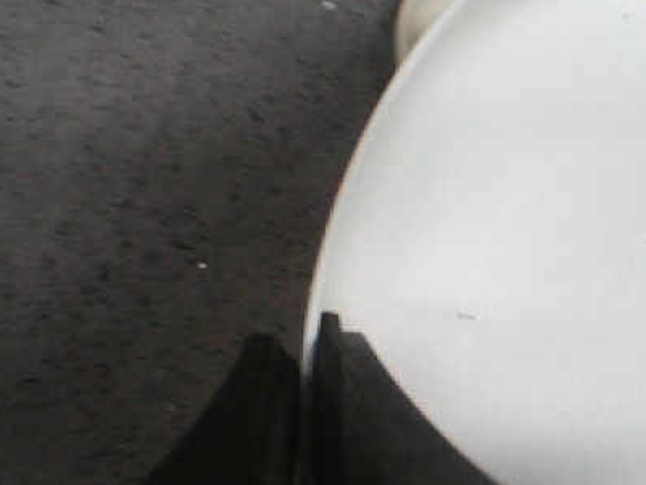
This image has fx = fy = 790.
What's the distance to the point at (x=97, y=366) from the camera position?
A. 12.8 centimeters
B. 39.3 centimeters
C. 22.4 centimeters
C
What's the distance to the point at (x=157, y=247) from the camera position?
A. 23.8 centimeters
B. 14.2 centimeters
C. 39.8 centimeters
A
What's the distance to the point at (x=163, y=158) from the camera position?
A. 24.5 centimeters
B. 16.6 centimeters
A
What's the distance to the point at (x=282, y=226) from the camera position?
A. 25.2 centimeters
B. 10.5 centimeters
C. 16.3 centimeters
A
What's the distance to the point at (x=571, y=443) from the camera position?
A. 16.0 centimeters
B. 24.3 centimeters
A
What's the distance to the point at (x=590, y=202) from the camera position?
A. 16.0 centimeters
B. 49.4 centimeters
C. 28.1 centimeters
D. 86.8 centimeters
A
